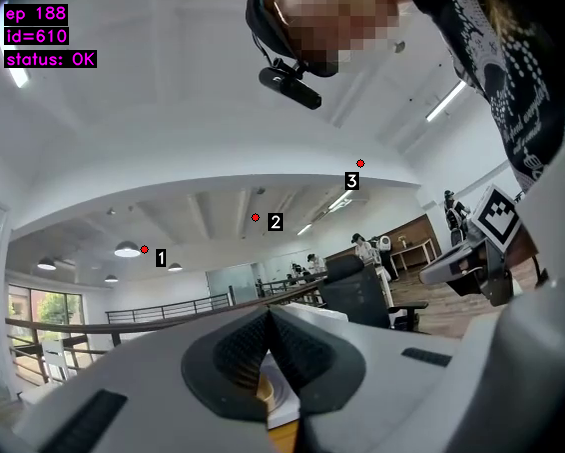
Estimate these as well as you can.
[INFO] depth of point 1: 4.43 metres
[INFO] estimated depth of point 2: 5.59 metres
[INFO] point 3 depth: 2.36 metres
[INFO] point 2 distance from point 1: 4.62 metres
